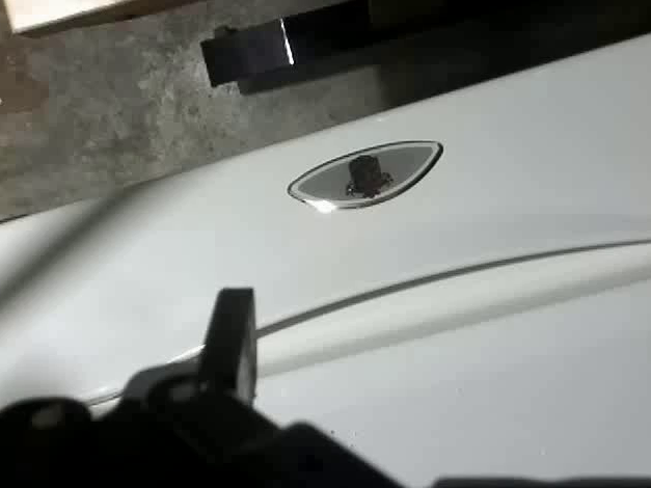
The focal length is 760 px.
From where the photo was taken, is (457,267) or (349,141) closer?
(457,267)

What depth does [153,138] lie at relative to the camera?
1199mm

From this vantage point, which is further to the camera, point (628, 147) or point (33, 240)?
point (33, 240)

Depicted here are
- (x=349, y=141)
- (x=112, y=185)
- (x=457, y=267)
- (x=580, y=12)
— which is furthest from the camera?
(x=112, y=185)

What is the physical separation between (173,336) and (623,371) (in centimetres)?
25.1

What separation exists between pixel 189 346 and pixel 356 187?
136 mm

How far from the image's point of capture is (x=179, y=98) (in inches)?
46.92

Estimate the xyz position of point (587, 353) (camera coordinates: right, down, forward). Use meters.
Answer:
(0.140, 0.059, 0.411)

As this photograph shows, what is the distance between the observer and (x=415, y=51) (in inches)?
44.38

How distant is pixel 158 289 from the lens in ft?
1.504

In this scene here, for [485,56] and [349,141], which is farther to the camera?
[485,56]

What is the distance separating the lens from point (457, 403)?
0.418 meters

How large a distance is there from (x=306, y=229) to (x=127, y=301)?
0.117m

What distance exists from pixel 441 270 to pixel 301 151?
4.65 inches

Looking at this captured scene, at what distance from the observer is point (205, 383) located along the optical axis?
121mm

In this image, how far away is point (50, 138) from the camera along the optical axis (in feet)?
3.981

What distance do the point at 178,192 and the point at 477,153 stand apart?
7.34 inches

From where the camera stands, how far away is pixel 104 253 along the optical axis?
0.474 metres

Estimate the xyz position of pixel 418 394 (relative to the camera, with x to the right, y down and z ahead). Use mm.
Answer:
(51, 82, 420)

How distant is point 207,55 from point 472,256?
0.688m

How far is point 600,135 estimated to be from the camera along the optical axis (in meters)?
0.435

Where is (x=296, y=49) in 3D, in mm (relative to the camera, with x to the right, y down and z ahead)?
(-39, -258, 1004)

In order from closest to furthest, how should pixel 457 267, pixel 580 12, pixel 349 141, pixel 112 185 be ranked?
pixel 457 267 → pixel 349 141 → pixel 580 12 → pixel 112 185
